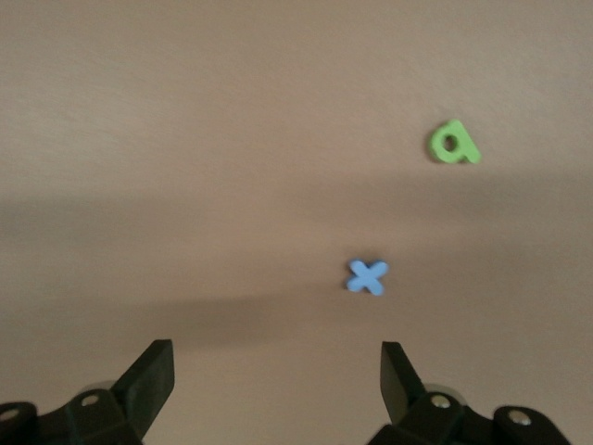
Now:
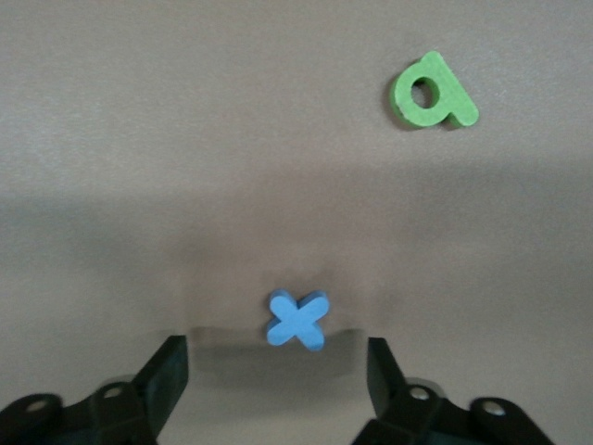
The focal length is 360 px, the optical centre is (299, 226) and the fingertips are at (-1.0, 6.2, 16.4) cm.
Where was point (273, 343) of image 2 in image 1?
[352, 290]
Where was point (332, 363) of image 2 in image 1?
[388, 305]
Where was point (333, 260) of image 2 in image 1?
[389, 240]
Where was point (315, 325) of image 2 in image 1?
[378, 280]
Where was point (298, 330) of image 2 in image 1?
[367, 282]
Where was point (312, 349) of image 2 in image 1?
[376, 294]
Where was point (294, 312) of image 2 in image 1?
[365, 271]
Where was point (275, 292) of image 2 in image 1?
[353, 258]
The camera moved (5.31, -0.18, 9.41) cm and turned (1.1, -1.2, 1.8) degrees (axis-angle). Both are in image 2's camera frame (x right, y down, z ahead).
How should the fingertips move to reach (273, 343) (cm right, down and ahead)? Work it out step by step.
Match in image 1: (352, 290)
Lens distortion: small
Corrected for the turn = (352, 290) rotated by (-1.1, 1.2, -1.8) degrees = (362, 296)
Disparity in x = 362 − 273 = 89 px
Pixels from centre = 362 − 299 = 63 px
Depth = (focal length × move right − pixels from centre × move ahead) / disparity = (360 × 5.31 − 63 × 9.41) / 89 = (1911.6 − 592.83) / 89 = 1318.77 / 89 = 14.8 cm
Right of the camera = (x − centre x) × depth / focal length = (273 − 299) × 14.8 / 360 = -1.1 cm
Down from the camera = (y − centre y) × depth / focal length = (343 − 226) × 14.8 / 360 = 4.8 cm
From the fingertips = (right, down, depth) − fingertips = (-1.1, 4.8, 14.8) − (-1.0, 6.2, 16.4) = (-0.1, -1.4, -1.6) cm
Between the fingers? maybe
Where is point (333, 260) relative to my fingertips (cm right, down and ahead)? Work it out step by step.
Match in image 1: (389, 240)
Lens distortion: small
Corrected for the turn = (389, 240) rotated by (-1.1, 1.2, -1.8) degrees = (398, 244)
Disparity in x = 398 − 333 = 65 px
Pixels from centre = 398 − 299 = 99 px
Depth = (focal length × move right − pixels from centre × move ahead) / disparity = (360 × 5.31 − 99 × 9.41) / 65 = (1911.6 − 931.59) / 65 = 980.01 / 65 = 15.1 cm
Right of the camera = (x − centre x) × depth / focal length = (333 − 299) × 15.1 / 360 = 1.4 cm
Down from the camera = (y − centre y) × depth / focal length = (260 − 226) × 15.1 / 360 = 1.4 cm
From the fingertips = (right, down, depth) − fingertips = (1.4, 1.4, 15.1) − (-1.0, 6.2, 16.4) = (2.4, -4.8, -1.3) cm
Between the fingers? no
